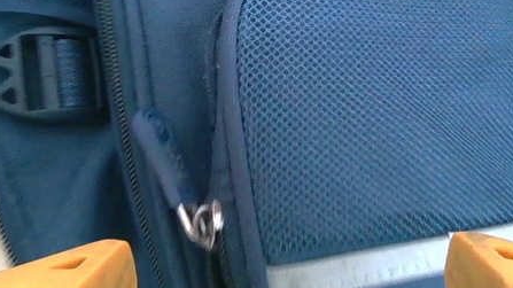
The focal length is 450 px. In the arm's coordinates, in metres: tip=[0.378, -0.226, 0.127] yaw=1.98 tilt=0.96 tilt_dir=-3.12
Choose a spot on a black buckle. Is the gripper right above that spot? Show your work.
Black buckle: at (43, 75)
Where the gripper would land: (250, 258)
Offset right in the picture ≈ -0.055 m
Offset up in the picture ≈ 0.052 m
Picture right, in the arm's axes = (cos(yaw), sin(yaw)) = (cos(1.98), sin(1.98)) = (-0.398, 0.917)
Picture up, in the arm's axes = (-sin(yaw), cos(yaw)) = (-0.917, -0.398)
Move = offset right × picture right + offset up × picture up = -0.055 × (-0.398, 0.917) + 0.052 × (-0.917, -0.398) = (-0.026, -0.071) m
New position = tip + move = (0.378, -0.226) + (-0.026, -0.071) = (0.352, -0.297) m
Length of the move = √((-0.026)² + (-0.071)²) = 0.076 m
Lined up (within 0.02 m)? 0.076 ≥ 0.02, so no
